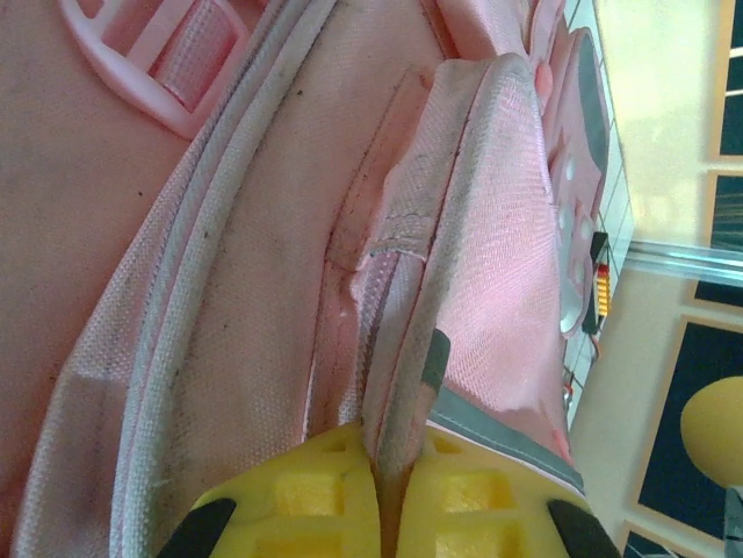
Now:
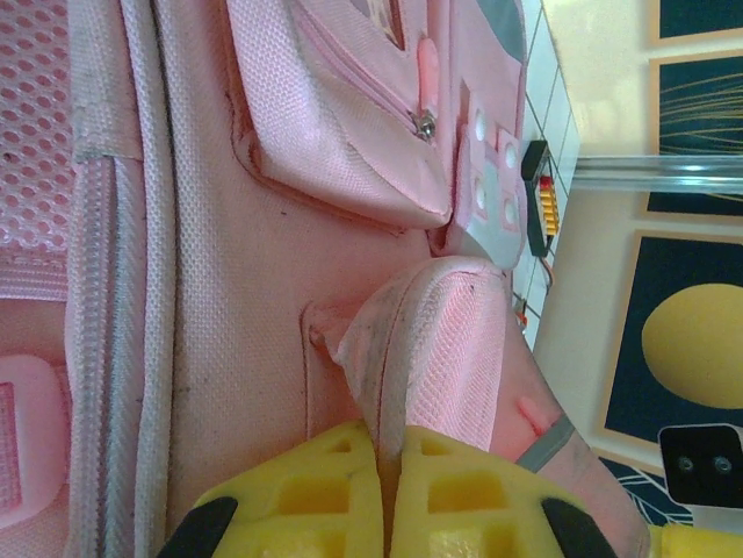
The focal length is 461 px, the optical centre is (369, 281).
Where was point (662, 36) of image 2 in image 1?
[722, 153]
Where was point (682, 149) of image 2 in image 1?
[732, 246]
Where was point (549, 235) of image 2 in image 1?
[601, 315]
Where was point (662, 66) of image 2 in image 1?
[719, 177]
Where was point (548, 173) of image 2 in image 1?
[606, 262]
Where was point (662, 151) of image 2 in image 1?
[713, 245]
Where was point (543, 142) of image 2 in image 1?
[604, 234]
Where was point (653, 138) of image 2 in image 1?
[705, 233]
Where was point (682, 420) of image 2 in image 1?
[717, 506]
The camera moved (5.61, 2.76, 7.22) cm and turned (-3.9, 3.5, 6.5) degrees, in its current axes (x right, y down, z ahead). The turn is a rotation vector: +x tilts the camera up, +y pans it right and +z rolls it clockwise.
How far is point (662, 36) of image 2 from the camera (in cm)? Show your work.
Same point in image 1: (722, 153)
Lens distortion: small
With the camera's turn undone = (722, 153) rotated by (3.9, -3.5, -6.5) degrees = (669, 88)
Shift in y = 88 - 36 = 52 px
Pixels from centre = 88 - 281 = -193 px
Depth = (focal length · move down - pixels from centre · move ahead) / shift = (461 · 2.76 - (-193) · 7.22) / 52 = (1272.36 - (-1393.46)) / 52 = 2665.82 / 52 = 51.3 cm
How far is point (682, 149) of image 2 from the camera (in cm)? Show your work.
Same point in image 1: (732, 246)
Lens distortion: small
With the camera's turn undone = (732, 246) rotated by (3.9, -3.5, -6.5) degrees = (684, 178)
Shift in y = 178 - 149 = 29 px
Pixels from centre = 178 - 281 = -103 px
Depth = (focal length · move down - pixels from centre · move ahead) / shift = (461 · 2.76 - (-103) · 7.22) / 29 = (1272.36 - (-743.66)) / 29 = 2016.02 / 29 = 69.5 cm
